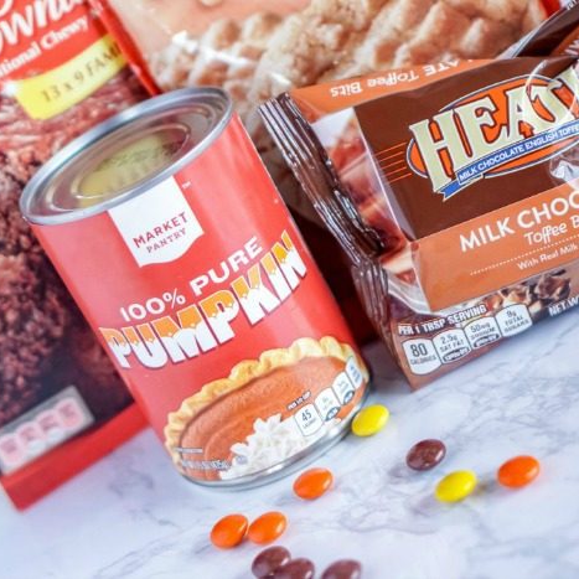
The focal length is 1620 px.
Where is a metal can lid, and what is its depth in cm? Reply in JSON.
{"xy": [127, 155], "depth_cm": 51.1}
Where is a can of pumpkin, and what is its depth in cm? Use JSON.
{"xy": [200, 289], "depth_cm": 48.5}
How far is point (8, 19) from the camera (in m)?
0.523
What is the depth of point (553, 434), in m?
0.471
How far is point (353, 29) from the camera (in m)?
0.530
